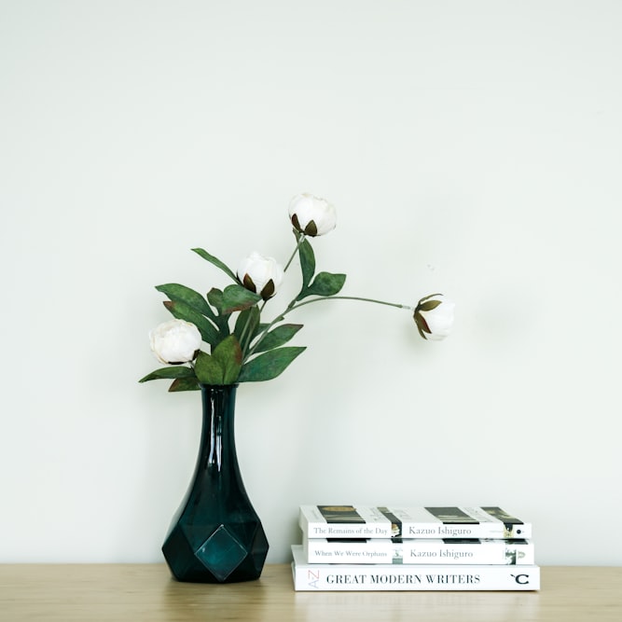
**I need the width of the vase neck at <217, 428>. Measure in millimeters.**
~27 millimeters

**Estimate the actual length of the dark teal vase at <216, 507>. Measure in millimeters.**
~164 millimeters

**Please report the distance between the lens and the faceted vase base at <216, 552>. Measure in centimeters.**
~102.1 centimeters

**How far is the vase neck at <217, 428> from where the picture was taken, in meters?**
~1.044 meters

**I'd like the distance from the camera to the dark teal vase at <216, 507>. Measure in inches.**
~40.5 inches

